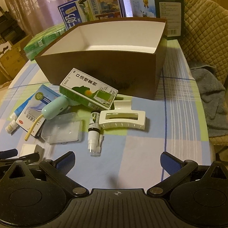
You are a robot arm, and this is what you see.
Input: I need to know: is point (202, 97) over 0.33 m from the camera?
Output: yes
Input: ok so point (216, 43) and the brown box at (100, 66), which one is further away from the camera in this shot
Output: Point (216, 43).
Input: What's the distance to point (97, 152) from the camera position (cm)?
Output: Around 23.4 cm.
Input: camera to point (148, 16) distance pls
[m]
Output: I'd say 0.396 m.
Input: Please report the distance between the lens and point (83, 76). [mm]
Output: I'd estimate 269 mm.
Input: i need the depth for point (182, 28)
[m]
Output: I'd estimate 0.388 m.
